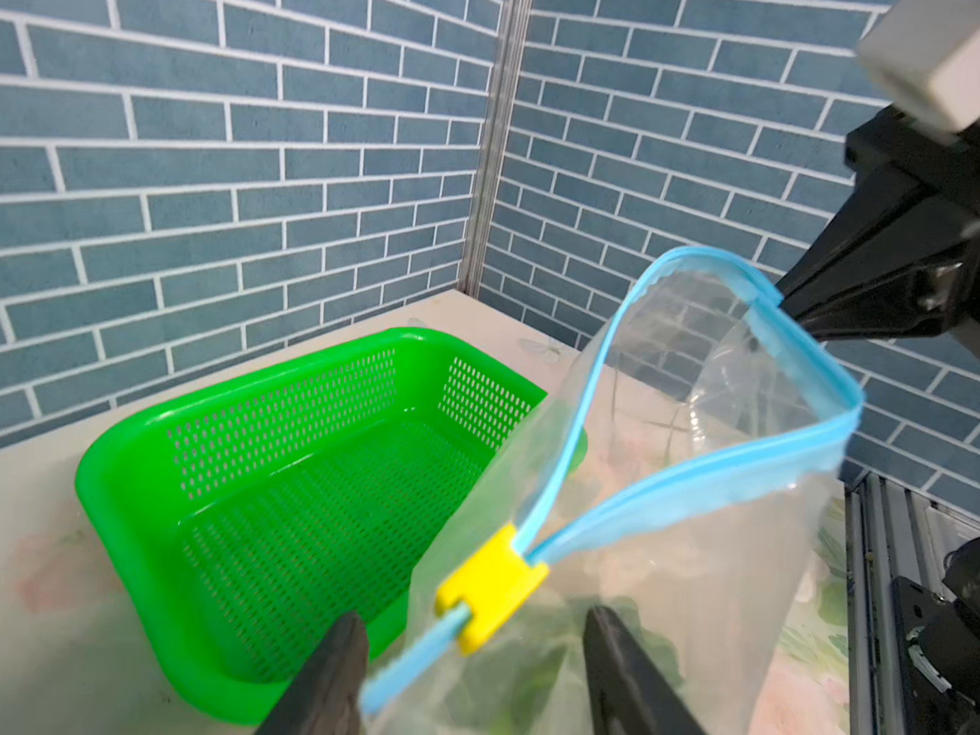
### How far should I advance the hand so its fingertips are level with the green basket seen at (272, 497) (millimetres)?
Estimated 264 millimetres.

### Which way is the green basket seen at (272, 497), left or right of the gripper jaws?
Left.

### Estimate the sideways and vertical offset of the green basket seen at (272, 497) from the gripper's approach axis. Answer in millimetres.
The gripper should go 187 millimetres left and 216 millimetres down.

